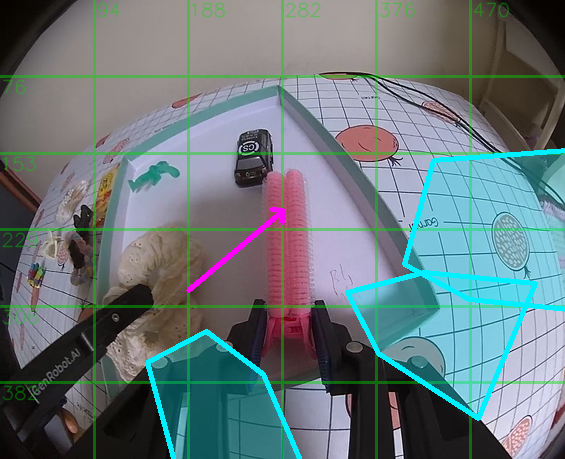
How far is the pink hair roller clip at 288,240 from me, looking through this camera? 11.2 cm.
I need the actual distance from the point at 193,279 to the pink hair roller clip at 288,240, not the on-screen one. 7.2 cm or so.
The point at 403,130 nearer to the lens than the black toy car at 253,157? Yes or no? No.
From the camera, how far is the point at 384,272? 13.5 cm.
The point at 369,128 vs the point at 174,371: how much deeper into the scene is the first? About 13.8 cm further away.
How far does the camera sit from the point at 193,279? Somewhere near 13.6 cm.
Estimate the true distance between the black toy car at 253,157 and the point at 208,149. Around 9.5 cm, point to point.
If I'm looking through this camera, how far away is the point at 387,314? About 12.3 cm from the camera.
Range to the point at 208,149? Roughly 21.8 cm.
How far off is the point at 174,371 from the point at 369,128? The distance is about 26.4 cm.
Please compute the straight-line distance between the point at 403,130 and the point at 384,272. Looks like 17.8 cm.
